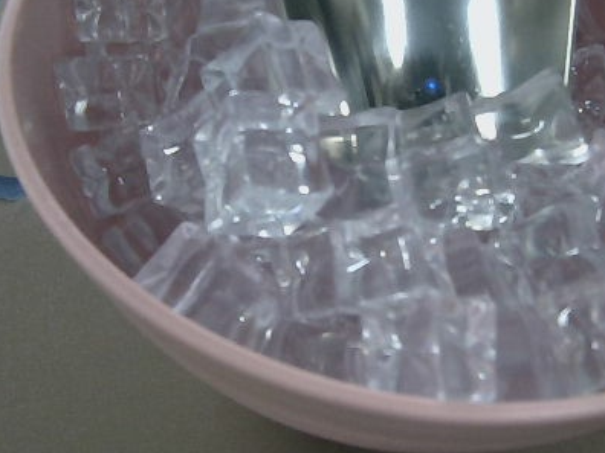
depth of pixel <404, 57>
Roughly is fine. Tell me briefly.
Maybe 20 cm.
Pixel <159, 331> is how far from the camera? Roughly is fine. Tell me briefly.
Looks like 14 cm.
What depth does the camera see pixel <457, 252> at? Roughly is fine. Tell me briefly.
16 cm or so.
Identify whichever of pixel <223, 340> and pixel <394, 0> lies farther from the camera. Answer in a sentence.
It would be pixel <394, 0>.
Camera distance of pixel <567, 403>? Roughly is fine. Answer in a sentence.
I'd say 12 cm.
At what distance from the camera does pixel <342, 2> appear? Roughly is fine. Tell me briefly.
Maybe 20 cm.
What distance separates pixel <567, 403> from pixel <223, 340>? Roughly is fine. Tell me briefly.
About 6 cm.
